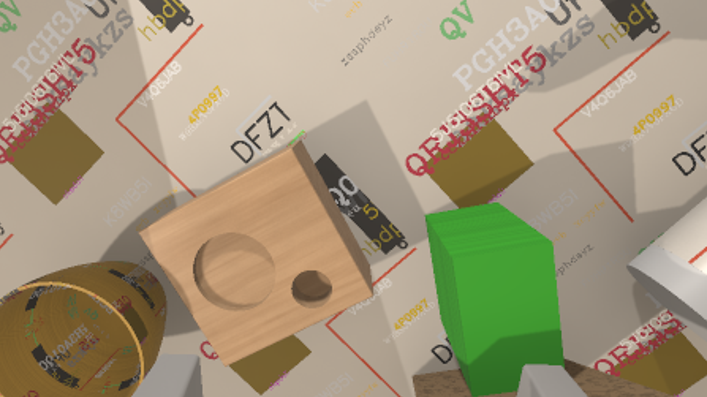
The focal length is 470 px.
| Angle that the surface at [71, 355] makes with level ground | 75° |
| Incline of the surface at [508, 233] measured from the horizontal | 90° |
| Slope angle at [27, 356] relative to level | 81° |
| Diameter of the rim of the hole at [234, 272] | 4 centimetres |
